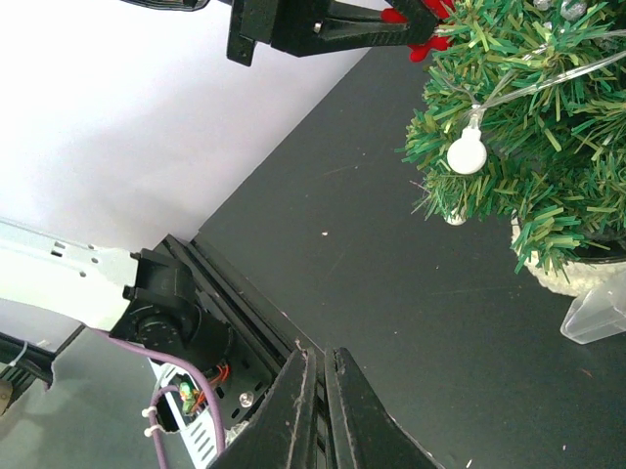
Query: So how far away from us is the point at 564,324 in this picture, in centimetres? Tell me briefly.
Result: The point at 564,324 is at a depth of 28.5 centimetres.
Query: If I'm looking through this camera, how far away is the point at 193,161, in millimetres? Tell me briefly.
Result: The camera sees the point at 193,161 at a depth of 681 millimetres.
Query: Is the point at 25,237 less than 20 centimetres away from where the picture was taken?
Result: No.
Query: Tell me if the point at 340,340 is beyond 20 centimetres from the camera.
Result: Yes.
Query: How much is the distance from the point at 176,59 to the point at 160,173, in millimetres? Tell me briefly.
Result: The estimated distance from the point at 160,173 to the point at 176,59 is 187 millimetres.
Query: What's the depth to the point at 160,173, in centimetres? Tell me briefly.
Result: The camera sees the point at 160,173 at a depth of 65.7 centimetres.
